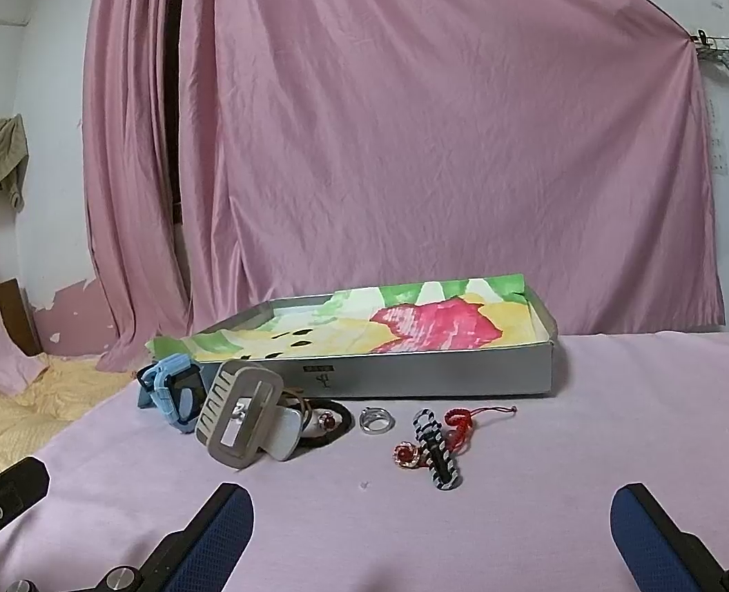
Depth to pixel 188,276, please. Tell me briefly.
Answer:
The distance from the camera to pixel 188,276 is 60.4 in.
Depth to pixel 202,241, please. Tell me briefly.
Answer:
The distance from the camera to pixel 202,241 is 47.6 in.
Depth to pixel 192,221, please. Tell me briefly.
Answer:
The distance from the camera to pixel 192,221 is 48.0 in.
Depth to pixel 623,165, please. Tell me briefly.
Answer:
The distance from the camera to pixel 623,165 is 36.9 in.
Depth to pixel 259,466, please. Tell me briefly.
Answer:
The distance from the camera to pixel 259,466 is 9.2 in.
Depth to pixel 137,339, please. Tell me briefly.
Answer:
The distance from the camera to pixel 137,339 is 66.4 in.
